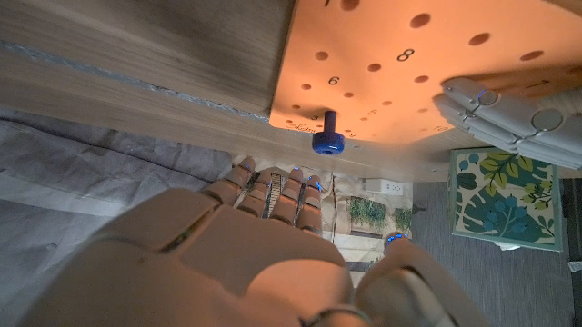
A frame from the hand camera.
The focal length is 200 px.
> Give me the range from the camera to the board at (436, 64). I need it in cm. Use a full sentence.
The board at (436, 64) lies at roughly 13.9 centimeters from the camera.
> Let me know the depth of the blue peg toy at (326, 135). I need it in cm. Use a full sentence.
In this image, the depth of the blue peg toy at (326, 135) is roughly 20.4 centimeters.
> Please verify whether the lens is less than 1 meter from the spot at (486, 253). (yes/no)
No.
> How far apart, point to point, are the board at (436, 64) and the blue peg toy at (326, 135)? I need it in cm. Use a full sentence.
Measured in 3D, the distance from the board at (436, 64) to the blue peg toy at (326, 135) is 9.8 centimeters.
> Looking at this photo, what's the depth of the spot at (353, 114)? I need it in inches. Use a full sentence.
From the viewpoint of this photo, the spot at (353, 114) is 8.8 inches away.
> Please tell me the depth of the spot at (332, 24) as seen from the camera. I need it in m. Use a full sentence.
Relative to the camera, the spot at (332, 24) sits at a depth of 0.116 meters.
